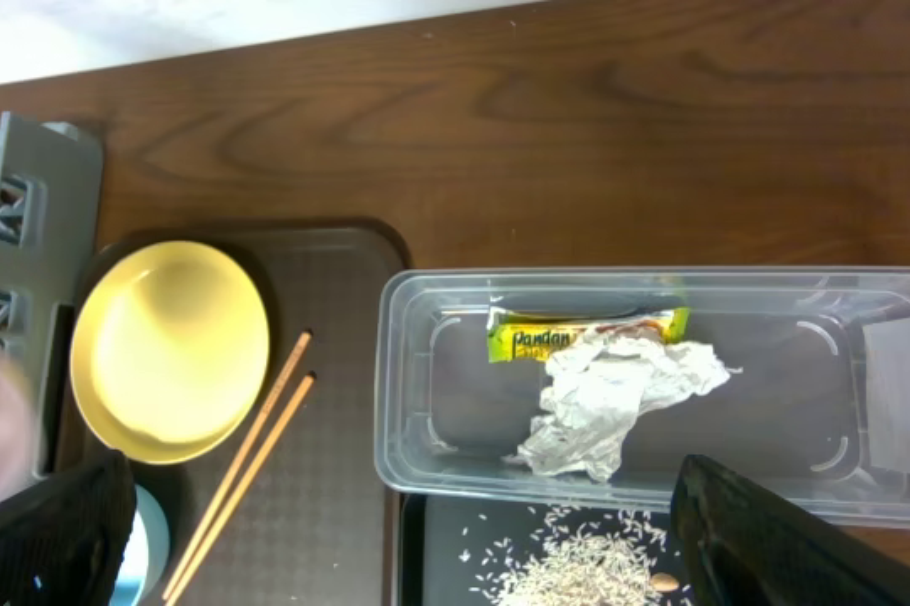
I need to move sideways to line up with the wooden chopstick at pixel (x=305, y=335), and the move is 7.7 cm to the left.
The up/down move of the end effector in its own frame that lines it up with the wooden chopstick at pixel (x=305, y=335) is 14.3 cm down.
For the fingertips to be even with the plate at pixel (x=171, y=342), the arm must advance 34.7 cm.
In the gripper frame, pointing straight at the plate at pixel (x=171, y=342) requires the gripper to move down.
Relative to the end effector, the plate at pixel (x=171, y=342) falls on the left.
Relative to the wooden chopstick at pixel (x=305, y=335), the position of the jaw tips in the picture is lower.
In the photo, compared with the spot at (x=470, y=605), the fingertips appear higher.
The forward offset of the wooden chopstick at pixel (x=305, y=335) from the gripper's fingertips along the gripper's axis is 32.7 cm.
